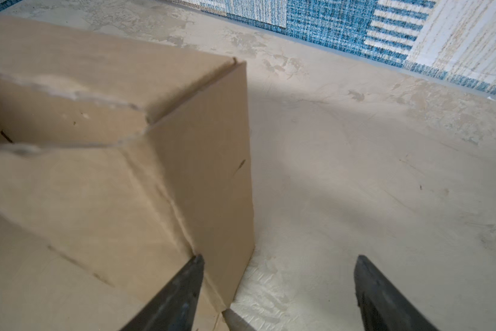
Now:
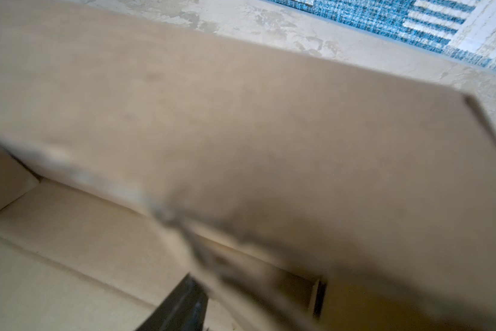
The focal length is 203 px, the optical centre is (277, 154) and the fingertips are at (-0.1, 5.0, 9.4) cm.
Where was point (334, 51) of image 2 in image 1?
[296, 67]
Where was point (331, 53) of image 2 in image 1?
[293, 69]
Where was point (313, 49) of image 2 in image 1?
[278, 65]
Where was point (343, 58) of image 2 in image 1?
[304, 73]
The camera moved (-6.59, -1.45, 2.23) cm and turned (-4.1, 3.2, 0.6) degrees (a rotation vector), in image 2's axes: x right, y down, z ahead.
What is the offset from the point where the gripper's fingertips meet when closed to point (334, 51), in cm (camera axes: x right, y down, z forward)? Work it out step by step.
Same point in image 1: (296, 67)
Lens distortion: small
With the camera's turn undone = (296, 67) rotated by (4.1, -3.2, -0.6) degrees = (284, 49)
Disparity in x = 284 - 334 = -50 px
Pixels from centre = 284 - 277 = 7 px
Depth = (focal length × move right - pixels from centre × move ahead) / disparity = (203 × (-6.59) - 7 × 2.23) / (-50) = (-1337.77 - 15.61) / (-50) = -1353.38 / (-50) = 27.1 cm
Right of the camera ≈ 7.5 cm
Down from the camera ≈ -12.9 cm
Offset = (right, down, depth) - fingertips = (7.5, -12.9, 27.1) - (-0.1, 5.0, 9.4) = (7.6, -17.9, 17.7) cm
Between the fingers? no
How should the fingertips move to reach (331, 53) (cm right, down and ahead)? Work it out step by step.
Same point in image 1: (293, 69)
Lens distortion: small
With the camera's turn undone = (293, 69) rotated by (4.1, -3.2, -0.6) degrees = (281, 52)
Disparity in x = 281 - 331 = -50 px
Pixels from centre = 281 - 277 = 4 px
Depth = (focal length × move right - pixels from centre × move ahead) / disparity = (203 × (-6.59) - 4 × 2.23) / (-50) = (-1337.77 - 8.92) / (-50) = -1346.69 / (-50) = 26.9 cm
Right of the camera ≈ 7.1 cm
Down from the camera ≈ -12.5 cm
Offset = (right, down, depth) - fingertips = (7.1, -12.5, 26.9) - (-0.1, 5.0, 9.4) = (7.2, -17.5, 17.5) cm
Between the fingers? no
